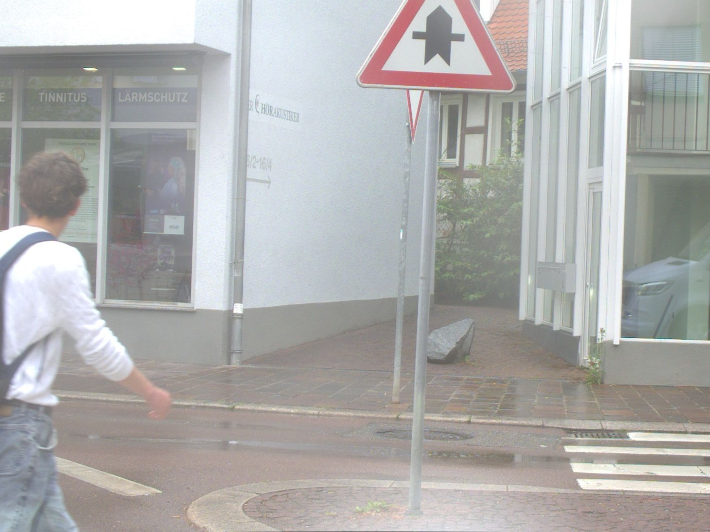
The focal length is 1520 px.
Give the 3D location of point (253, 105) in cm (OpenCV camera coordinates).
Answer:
(-112, -176, 1676)

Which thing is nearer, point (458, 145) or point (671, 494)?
point (671, 494)

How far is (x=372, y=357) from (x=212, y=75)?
381 cm

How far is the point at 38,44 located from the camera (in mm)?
16347

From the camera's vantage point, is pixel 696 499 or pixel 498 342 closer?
pixel 696 499

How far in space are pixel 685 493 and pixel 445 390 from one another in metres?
5.76

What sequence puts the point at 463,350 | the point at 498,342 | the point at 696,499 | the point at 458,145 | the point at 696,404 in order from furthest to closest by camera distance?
1. the point at 458,145
2. the point at 498,342
3. the point at 463,350
4. the point at 696,404
5. the point at 696,499

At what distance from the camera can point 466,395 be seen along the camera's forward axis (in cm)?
1484

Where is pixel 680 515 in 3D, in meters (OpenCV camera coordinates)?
(1.80, 1.37, 8.39)

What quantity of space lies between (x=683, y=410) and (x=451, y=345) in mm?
2822

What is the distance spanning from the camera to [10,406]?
14.8 feet

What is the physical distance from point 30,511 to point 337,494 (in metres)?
4.38

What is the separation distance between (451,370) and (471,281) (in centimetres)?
1074

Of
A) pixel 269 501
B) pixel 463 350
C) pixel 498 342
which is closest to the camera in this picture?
pixel 269 501

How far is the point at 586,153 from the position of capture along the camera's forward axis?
1859cm

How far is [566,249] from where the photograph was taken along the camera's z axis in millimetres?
19800

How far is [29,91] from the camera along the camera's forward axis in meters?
17.5

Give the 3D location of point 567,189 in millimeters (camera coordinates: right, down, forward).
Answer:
(2776, -996, 19824)

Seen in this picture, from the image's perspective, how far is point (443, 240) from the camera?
24.6m

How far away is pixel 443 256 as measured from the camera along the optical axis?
80.6 feet

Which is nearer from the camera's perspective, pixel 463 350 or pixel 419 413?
pixel 419 413

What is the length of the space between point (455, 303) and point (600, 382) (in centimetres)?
1036

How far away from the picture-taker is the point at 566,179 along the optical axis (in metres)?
19.8
